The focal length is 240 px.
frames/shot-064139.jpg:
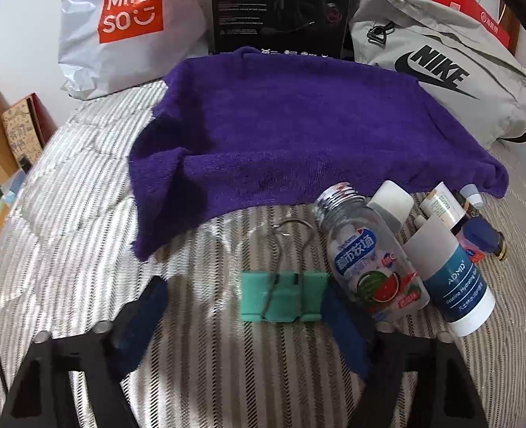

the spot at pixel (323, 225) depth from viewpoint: 0.13 metres.
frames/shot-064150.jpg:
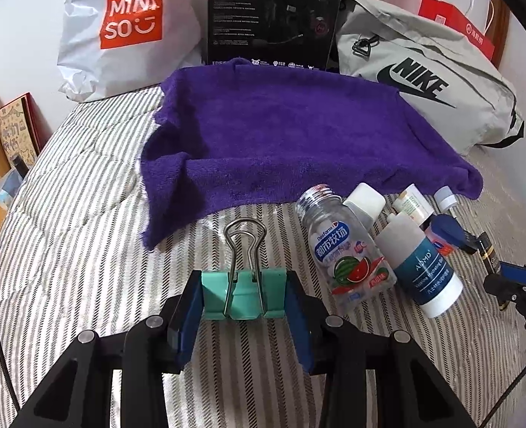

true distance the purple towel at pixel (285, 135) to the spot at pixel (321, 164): 0.08 metres.
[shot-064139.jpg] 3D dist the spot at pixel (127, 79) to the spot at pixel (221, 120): 0.19 metres.
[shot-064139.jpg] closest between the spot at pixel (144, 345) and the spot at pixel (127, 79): The spot at pixel (144, 345).
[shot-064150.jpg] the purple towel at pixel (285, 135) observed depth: 0.23 metres.
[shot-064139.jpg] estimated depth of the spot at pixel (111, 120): 0.22 metres.
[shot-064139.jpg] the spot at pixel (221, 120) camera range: 0.20 metres.
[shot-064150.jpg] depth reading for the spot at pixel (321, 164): 0.16 metres.
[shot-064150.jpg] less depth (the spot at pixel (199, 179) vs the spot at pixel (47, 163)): The spot at pixel (199, 179).
